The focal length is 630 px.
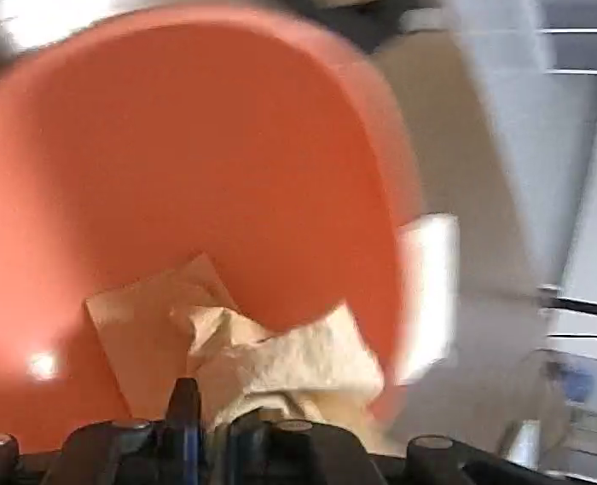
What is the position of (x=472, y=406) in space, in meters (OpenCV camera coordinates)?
(0.198, 0.181, 0.671)

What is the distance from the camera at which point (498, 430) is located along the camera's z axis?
0.772 meters

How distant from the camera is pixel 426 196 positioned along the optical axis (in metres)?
0.507

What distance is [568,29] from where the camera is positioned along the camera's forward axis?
2.921m

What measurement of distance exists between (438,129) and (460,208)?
0.283ft

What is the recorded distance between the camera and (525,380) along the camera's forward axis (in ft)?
2.745

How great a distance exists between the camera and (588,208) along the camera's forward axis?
3843mm

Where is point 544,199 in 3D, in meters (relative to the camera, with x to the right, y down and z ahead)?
(1.402, -0.243, 3.368)

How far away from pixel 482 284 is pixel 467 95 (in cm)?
19.8

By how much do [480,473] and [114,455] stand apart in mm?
54

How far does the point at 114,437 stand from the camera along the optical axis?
0.091 meters

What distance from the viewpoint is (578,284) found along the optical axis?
361.4 cm

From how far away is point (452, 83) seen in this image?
0.527m

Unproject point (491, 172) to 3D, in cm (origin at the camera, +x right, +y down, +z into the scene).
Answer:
(20.0, -7.2, 62.3)

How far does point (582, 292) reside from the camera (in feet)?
11.735
